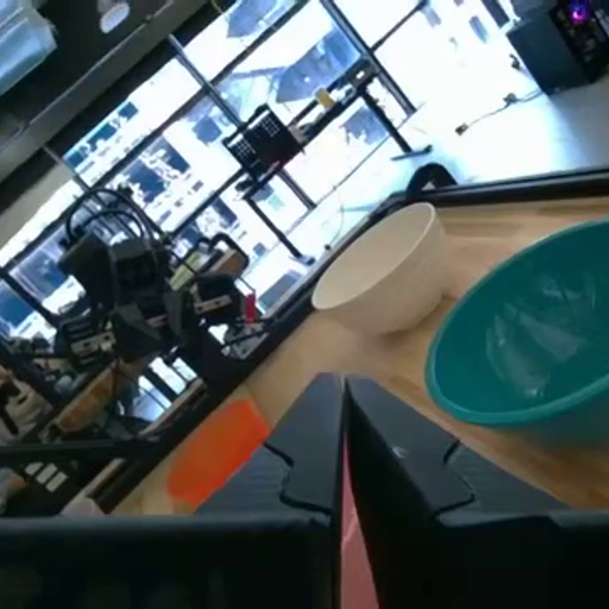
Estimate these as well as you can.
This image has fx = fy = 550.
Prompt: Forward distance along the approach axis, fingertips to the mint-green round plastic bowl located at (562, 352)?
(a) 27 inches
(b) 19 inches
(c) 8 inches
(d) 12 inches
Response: (c)

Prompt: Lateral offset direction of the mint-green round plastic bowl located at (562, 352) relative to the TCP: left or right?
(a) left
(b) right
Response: (b)

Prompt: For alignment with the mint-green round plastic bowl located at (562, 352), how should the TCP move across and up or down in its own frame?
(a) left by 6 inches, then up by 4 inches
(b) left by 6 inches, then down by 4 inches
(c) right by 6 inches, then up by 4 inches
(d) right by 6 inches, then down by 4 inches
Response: (d)

